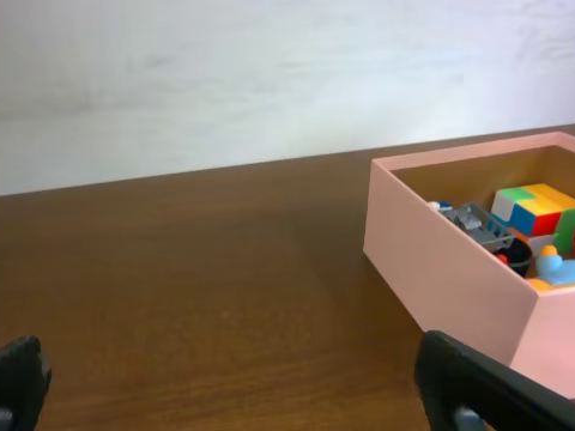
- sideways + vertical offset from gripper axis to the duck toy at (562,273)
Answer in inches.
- right: 9.4 in, then down: 3.5 in
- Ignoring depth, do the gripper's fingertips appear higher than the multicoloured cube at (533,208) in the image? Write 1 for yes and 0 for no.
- 0
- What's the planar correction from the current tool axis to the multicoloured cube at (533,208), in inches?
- right: 10.7 in, then down: 3.0 in
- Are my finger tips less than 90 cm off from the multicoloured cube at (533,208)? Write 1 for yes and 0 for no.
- 1
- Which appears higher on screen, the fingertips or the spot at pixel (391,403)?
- the fingertips
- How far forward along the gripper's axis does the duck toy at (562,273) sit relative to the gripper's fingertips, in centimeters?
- 16.3 cm
